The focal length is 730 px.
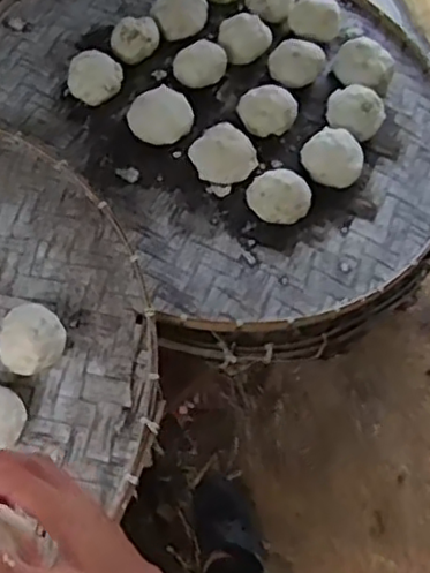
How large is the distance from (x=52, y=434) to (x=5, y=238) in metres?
0.246

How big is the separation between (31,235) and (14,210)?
0.045 meters

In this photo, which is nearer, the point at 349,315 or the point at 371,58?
the point at 349,315

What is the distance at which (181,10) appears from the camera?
1073 mm

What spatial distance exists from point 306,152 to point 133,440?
440mm

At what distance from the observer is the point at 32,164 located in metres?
0.907

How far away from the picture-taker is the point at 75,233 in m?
0.870

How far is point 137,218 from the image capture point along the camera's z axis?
0.929 meters

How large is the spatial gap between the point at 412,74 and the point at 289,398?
729 mm

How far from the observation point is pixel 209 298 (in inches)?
35.00

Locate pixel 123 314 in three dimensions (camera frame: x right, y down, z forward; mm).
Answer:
(-107, 32, 839)

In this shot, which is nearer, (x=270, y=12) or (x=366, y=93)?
(x=366, y=93)

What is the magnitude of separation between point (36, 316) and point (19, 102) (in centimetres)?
37.1

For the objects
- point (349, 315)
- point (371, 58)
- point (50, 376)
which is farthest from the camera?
point (371, 58)

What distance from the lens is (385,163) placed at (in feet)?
3.415

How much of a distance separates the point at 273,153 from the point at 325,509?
2.563 ft

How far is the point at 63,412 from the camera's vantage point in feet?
2.602

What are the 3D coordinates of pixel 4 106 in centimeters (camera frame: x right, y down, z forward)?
(-29.7, -25.3, 98.3)

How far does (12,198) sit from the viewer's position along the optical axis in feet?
2.901

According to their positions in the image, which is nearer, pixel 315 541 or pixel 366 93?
pixel 366 93

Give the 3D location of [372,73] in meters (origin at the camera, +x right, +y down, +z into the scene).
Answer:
(0.222, -0.306, 1.066)

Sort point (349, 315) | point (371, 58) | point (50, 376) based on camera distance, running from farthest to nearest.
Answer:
point (371, 58) > point (349, 315) > point (50, 376)

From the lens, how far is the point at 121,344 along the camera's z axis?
0.830 meters
